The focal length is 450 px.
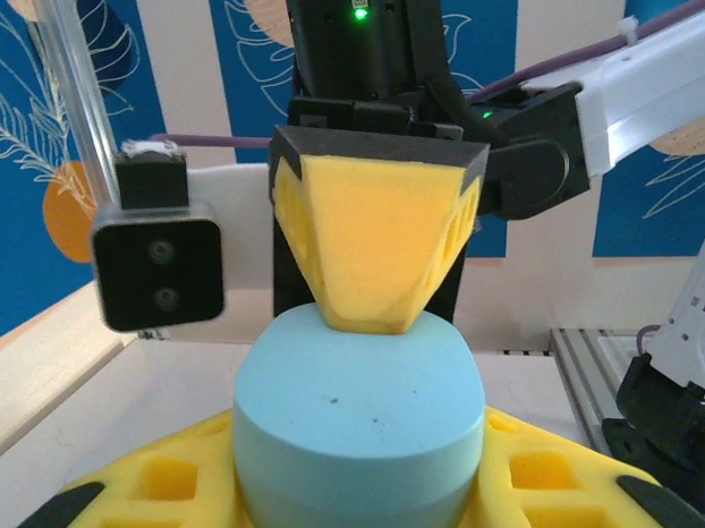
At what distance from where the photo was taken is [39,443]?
0.572 metres

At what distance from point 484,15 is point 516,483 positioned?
63.4 centimetres

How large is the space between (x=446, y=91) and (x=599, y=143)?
9.1 cm

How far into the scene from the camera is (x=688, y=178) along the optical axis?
59.8cm

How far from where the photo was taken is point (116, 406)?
2.069 feet

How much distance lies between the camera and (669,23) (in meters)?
0.259

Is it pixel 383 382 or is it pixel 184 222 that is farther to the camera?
pixel 184 222

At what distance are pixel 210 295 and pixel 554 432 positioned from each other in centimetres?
49.5

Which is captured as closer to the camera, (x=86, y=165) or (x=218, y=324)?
(x=86, y=165)

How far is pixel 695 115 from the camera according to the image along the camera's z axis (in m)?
0.250

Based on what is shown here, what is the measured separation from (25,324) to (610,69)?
73.1 centimetres

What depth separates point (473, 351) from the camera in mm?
754

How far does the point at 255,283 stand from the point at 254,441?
0.378ft

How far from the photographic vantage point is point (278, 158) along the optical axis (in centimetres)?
11.4

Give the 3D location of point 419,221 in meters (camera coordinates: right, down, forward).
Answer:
(0.013, -0.008, 0.083)

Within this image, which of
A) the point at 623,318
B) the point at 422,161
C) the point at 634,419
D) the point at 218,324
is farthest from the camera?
the point at 218,324

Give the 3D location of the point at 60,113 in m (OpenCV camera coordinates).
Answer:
(-0.450, -0.231, 0.681)

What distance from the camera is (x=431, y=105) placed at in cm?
21.7

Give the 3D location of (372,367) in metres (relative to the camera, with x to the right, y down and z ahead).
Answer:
(0.003, 0.017, 0.071)

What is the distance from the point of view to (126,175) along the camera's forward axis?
145 mm

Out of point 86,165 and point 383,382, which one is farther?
point 86,165

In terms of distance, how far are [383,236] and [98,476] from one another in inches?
2.33

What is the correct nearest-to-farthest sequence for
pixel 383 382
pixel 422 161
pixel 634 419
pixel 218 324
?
1. pixel 383 382
2. pixel 422 161
3. pixel 634 419
4. pixel 218 324
